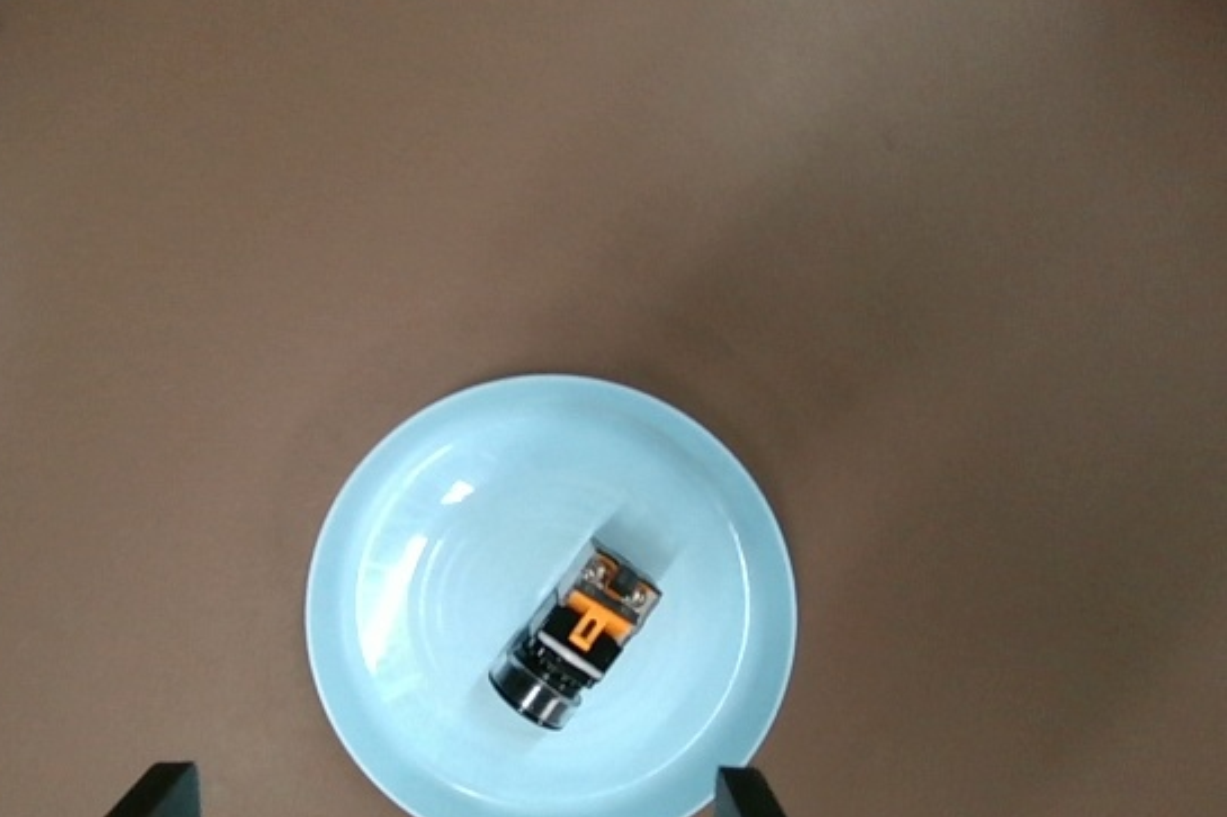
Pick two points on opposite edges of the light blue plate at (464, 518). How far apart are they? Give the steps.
True size ≈ 18.5 cm
Opposite edges: (307, 616), (793, 616)
Size in pixels = 793 - 307 = 486 px
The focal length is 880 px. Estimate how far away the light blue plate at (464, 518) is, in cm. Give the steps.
Distance from the camera = focal length × true size / size in pixels = 880 × 18.5 / 486 = 33.5 cm
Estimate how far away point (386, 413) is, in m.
0.344
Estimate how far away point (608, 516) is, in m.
0.337
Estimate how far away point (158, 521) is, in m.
0.351
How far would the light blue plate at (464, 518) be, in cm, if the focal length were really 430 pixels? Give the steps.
Distance from the camera = focal length × true size / size in pixels = 430 × 18.5 / 486 = 16.4 cm
